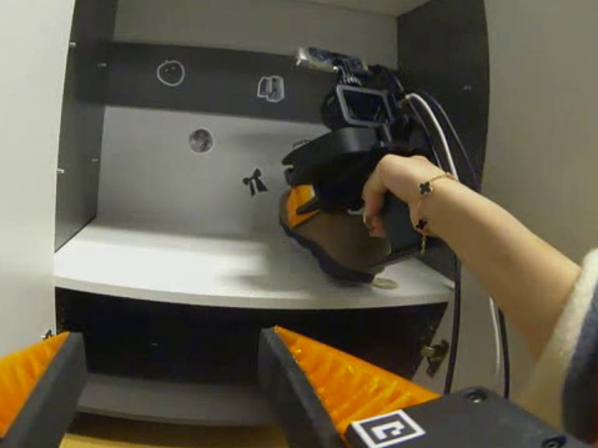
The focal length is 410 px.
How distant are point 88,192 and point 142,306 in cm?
26.0

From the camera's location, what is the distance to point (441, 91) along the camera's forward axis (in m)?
0.521

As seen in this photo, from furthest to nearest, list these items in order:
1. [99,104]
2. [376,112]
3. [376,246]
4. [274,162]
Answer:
[274,162] → [99,104] → [376,246] → [376,112]

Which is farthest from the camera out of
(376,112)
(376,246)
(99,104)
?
(99,104)

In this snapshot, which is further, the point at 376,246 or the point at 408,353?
the point at 408,353

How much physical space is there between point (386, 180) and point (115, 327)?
495 millimetres

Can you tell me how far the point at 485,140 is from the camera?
0.434 metres

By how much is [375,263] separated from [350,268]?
2.9 cm

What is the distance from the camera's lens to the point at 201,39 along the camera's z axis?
55.9cm

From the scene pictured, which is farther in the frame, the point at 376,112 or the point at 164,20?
the point at 164,20

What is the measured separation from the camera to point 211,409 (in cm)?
45.3

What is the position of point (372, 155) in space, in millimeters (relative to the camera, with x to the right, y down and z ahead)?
(70, -68, 363)

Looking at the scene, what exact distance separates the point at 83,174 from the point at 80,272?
0.188 meters

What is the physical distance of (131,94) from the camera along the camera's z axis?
22.11 inches

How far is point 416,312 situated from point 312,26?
52.4 centimetres

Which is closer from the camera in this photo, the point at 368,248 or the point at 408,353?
the point at 368,248

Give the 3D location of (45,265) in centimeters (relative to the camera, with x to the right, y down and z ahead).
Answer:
(-24.1, 5.6, 33.3)

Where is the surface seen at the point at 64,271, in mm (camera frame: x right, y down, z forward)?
(-243, 68, 372)

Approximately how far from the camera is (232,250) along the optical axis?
1.824 feet

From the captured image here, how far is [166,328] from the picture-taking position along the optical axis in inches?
24.50

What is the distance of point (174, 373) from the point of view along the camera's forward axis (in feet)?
1.675

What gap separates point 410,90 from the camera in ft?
2.003

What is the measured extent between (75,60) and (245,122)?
11.86 inches
